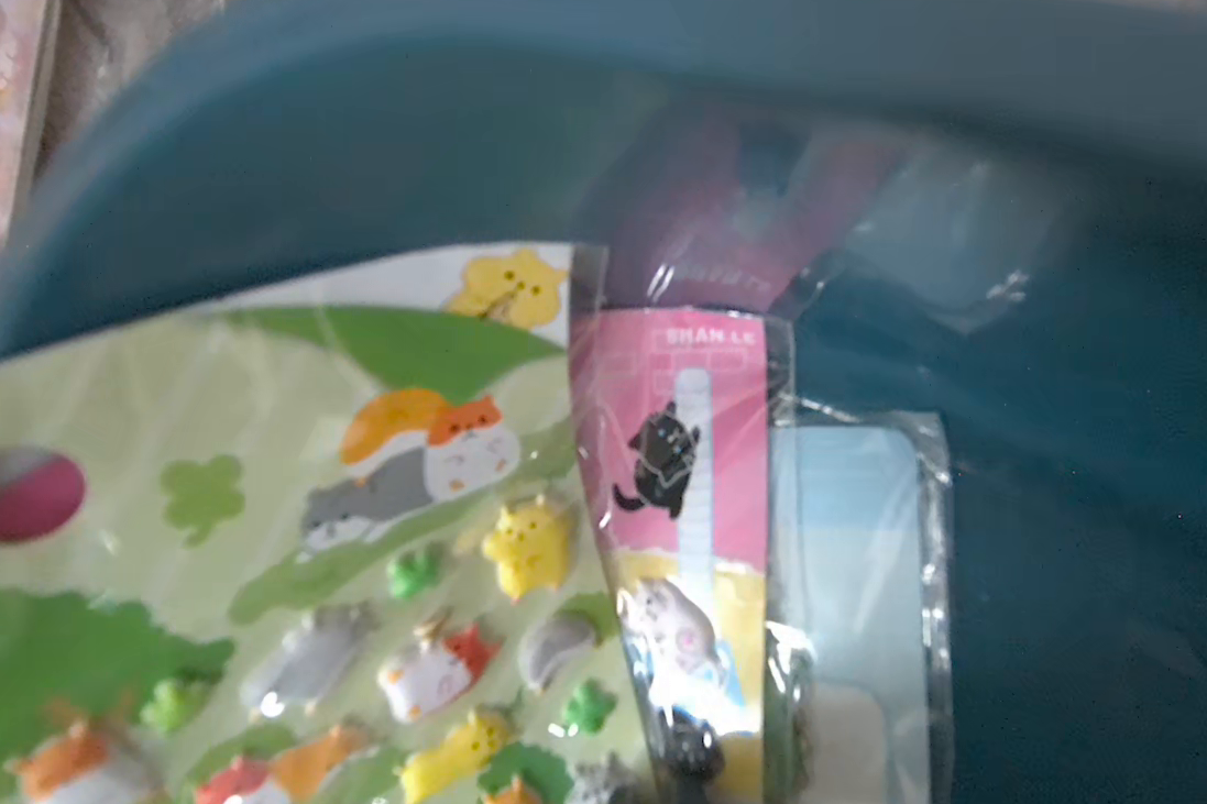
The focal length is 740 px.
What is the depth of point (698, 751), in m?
0.087
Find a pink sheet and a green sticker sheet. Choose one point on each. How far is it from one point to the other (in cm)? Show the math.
Pink sheet: pixel (676, 442), depth ≈ 8.7 cm
Green sticker sheet: pixel (105, 670), depth ≈ 7.0 cm
Offset across the image ≈ 5.8 cm
Depth offset = 8.7 - 7.0 = 1.7 cm
Distance = √(offset across the image² + depth offset²) = √(5.8² + 1.7²) = 6.0 cm
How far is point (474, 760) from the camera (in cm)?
8.6
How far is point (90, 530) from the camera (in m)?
0.067
